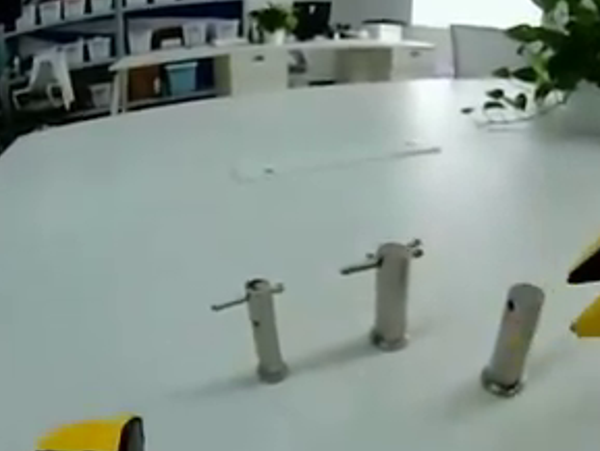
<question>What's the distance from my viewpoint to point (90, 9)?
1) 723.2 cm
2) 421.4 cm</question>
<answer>2</answer>
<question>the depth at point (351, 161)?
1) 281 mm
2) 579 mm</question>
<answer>2</answer>
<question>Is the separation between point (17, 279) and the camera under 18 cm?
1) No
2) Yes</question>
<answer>1</answer>
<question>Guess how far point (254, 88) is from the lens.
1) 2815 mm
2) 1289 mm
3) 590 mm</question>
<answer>1</answer>
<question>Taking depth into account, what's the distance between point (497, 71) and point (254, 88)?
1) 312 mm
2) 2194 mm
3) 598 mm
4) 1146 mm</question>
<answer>2</answer>
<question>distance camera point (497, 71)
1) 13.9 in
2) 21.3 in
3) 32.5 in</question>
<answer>3</answer>
